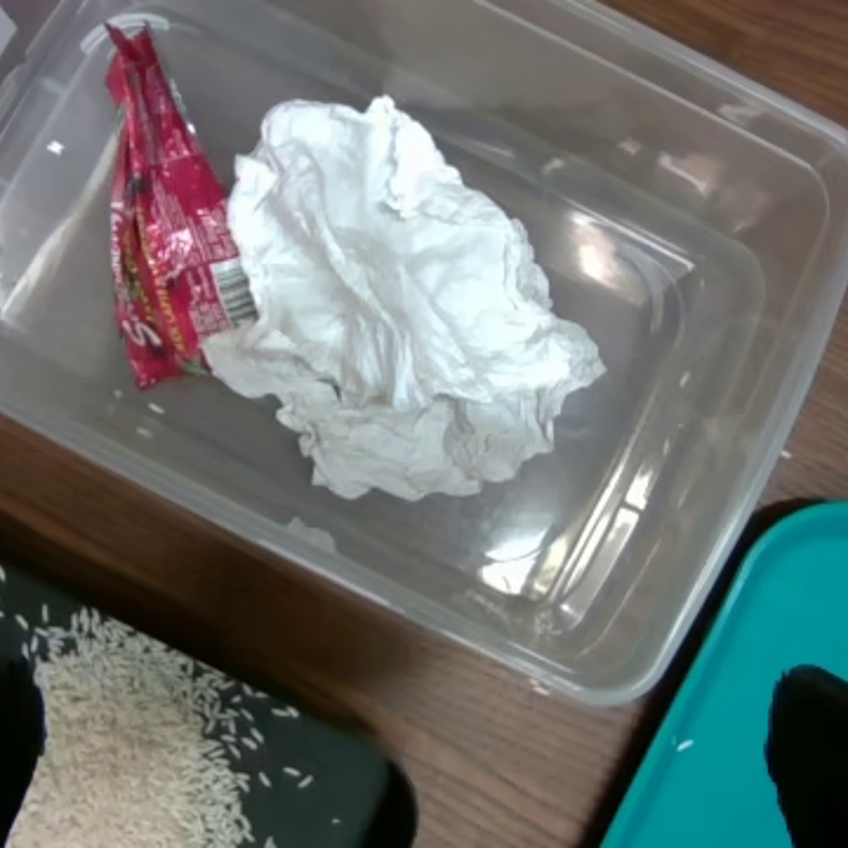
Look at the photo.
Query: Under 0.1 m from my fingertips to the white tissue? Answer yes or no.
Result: no
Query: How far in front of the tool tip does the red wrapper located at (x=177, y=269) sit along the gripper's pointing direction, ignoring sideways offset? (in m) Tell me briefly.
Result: Approximately 0.222 m.
